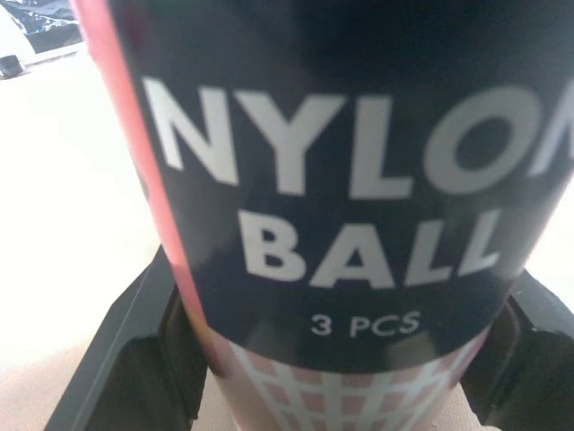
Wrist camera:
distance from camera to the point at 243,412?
Close to 67 millimeters.
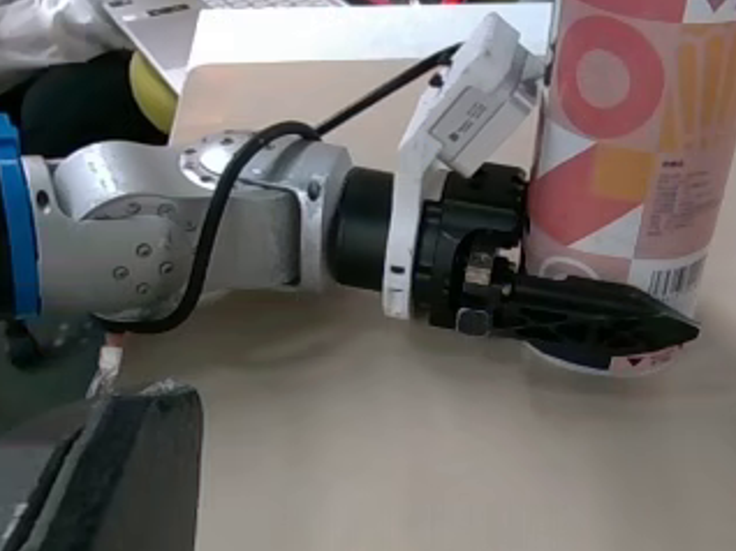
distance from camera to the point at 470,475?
Close to 312 millimeters.
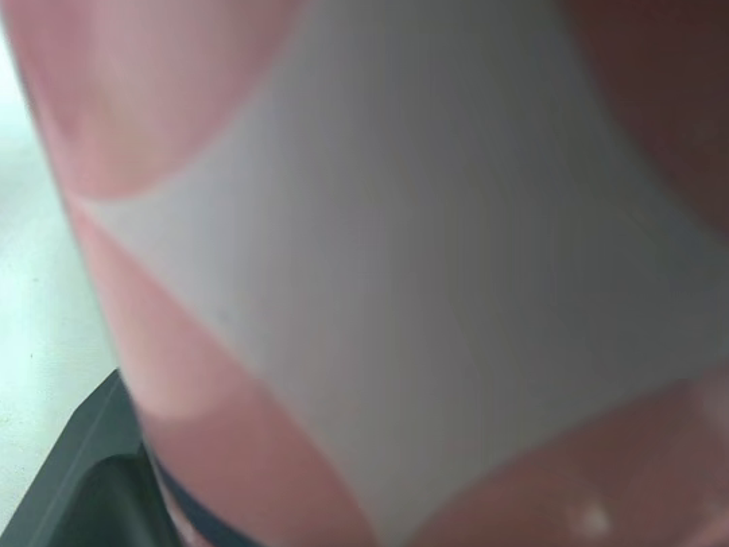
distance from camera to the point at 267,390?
Close to 86 millimeters.
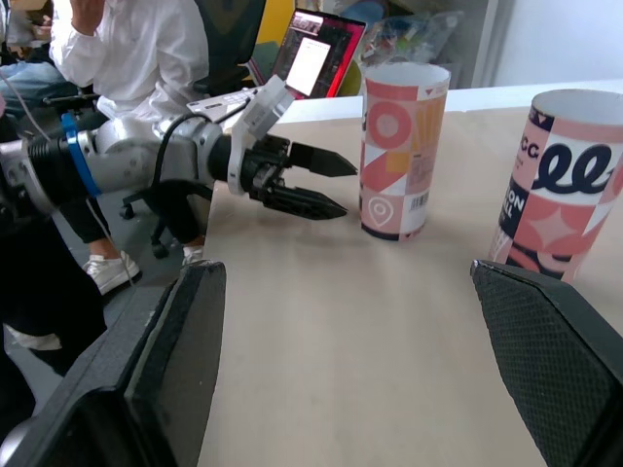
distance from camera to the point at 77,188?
Close to 369 millimeters.
